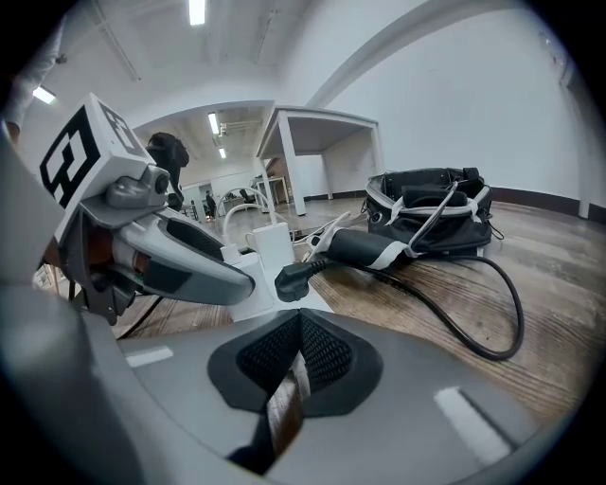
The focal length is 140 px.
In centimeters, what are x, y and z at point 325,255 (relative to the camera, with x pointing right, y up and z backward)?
(2.6, -1.8, -16.5)

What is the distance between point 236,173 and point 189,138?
7.710 ft

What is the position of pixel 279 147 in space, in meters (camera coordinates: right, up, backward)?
(-0.253, 1.011, -1.380)

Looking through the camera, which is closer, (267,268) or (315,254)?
(315,254)

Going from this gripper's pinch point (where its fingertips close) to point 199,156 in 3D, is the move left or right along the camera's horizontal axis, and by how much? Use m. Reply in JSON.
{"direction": "left", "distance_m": 4.542}

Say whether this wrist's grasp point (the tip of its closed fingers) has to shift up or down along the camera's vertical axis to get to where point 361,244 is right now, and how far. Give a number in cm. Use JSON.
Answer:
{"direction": "up", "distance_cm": 4.8}

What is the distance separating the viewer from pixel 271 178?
146.83 inches

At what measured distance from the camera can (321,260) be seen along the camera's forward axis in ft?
0.516

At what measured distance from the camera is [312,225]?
60.7 cm

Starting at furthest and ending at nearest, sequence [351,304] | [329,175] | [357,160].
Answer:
[329,175] > [357,160] > [351,304]

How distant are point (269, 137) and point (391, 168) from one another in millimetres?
1165

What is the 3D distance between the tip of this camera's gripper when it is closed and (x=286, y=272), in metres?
0.039

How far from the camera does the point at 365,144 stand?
1282mm

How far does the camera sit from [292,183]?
92.1 centimetres

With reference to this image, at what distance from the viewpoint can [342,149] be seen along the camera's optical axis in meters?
1.594

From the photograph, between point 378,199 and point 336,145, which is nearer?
point 378,199

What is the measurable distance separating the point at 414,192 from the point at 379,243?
0.163 meters

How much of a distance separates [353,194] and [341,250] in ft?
5.893

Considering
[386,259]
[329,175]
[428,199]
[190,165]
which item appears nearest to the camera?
[386,259]

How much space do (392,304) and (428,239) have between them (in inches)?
4.77

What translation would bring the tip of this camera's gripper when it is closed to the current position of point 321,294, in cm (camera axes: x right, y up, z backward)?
(3.2, -1.9, -7.6)

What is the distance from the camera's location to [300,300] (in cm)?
14.2

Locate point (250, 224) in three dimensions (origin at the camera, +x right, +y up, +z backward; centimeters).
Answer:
(-43.3, 13.2, -112.6)

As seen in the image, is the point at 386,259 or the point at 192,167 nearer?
the point at 386,259

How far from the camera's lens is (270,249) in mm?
205

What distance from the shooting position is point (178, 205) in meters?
1.270

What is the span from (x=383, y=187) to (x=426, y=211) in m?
0.408
